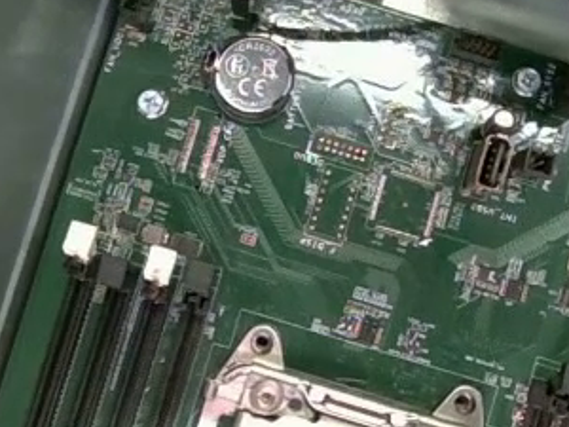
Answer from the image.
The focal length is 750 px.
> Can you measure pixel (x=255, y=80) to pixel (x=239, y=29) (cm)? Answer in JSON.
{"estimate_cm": 1.7}
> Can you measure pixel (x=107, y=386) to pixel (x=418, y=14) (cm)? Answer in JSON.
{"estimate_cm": 13.5}
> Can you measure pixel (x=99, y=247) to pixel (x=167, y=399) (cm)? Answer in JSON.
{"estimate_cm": 4.4}
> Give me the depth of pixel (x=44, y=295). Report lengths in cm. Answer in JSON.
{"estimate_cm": 19.7}
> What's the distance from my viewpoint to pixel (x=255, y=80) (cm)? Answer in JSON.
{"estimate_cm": 19.8}
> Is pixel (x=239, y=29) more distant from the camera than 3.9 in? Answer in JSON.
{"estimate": true}
